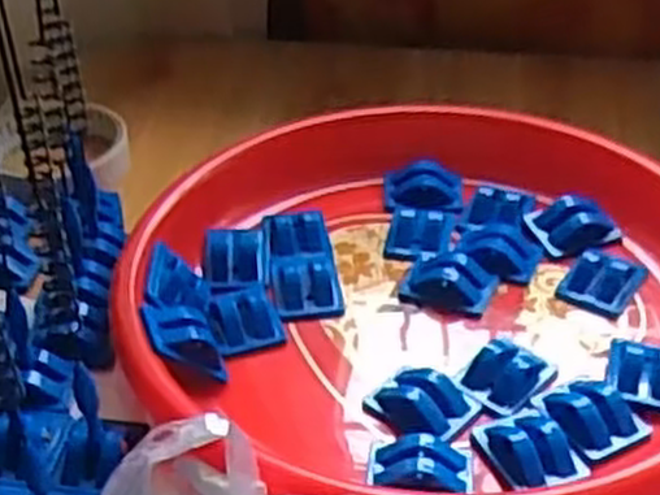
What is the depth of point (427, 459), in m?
0.43
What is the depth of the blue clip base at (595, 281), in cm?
52.0
